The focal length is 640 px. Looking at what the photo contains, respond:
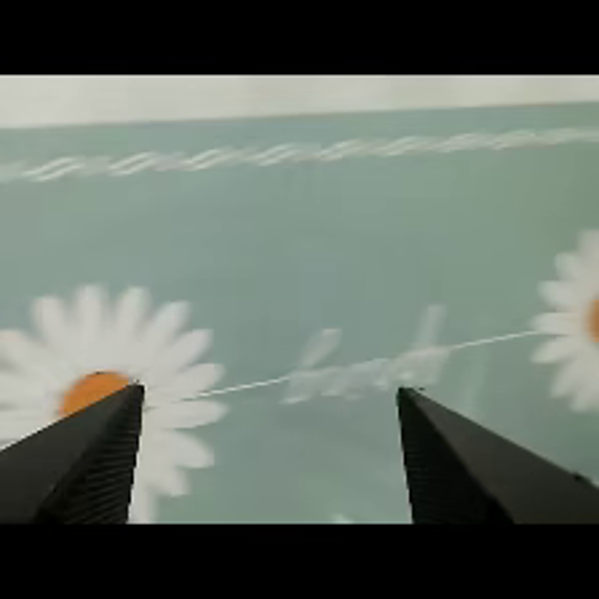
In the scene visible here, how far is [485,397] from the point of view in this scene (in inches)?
15.01

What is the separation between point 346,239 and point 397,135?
0.062m

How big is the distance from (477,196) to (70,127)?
220mm

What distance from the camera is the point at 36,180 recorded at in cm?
28.7

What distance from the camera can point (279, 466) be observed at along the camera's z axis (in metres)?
0.341

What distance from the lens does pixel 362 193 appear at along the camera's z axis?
340 mm

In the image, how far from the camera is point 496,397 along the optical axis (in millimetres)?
384

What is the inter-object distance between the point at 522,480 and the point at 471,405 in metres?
0.307

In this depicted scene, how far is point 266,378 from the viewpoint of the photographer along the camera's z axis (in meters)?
0.335

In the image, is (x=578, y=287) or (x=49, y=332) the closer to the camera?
(x=49, y=332)

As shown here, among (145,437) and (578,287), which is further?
(578,287)

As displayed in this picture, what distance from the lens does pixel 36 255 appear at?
0.955 feet

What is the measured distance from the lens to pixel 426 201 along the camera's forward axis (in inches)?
13.91

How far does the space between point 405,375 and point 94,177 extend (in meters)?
0.195

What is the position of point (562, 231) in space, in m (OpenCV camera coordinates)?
(0.171, -0.047, 0.386)

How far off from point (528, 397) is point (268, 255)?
18.8 centimetres

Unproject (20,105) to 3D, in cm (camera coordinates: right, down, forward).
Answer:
(-11.3, -9.0, 28.1)

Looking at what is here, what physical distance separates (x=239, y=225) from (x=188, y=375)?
7.9 centimetres

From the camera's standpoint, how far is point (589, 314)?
0.401 m

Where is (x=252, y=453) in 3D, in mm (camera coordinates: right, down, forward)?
(-14, 75, 336)
